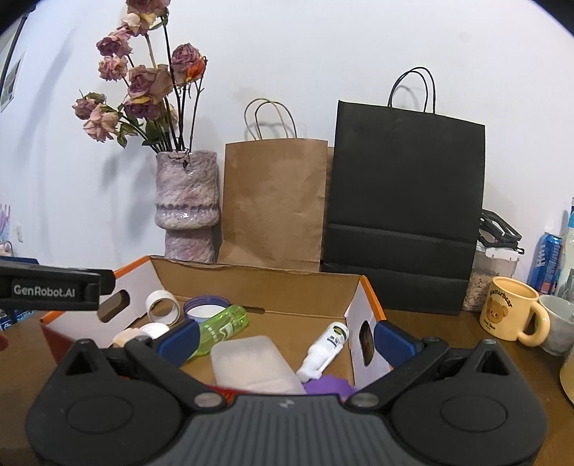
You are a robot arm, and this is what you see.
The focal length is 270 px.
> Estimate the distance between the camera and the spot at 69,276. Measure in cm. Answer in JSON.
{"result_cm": 9.7}
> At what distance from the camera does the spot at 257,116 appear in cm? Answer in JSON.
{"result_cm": 49.3}
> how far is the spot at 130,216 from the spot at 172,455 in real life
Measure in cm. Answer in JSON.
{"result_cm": 75.4}
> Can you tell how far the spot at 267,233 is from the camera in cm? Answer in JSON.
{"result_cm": 47.9}
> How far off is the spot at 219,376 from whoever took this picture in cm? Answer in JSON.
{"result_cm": 19.7}
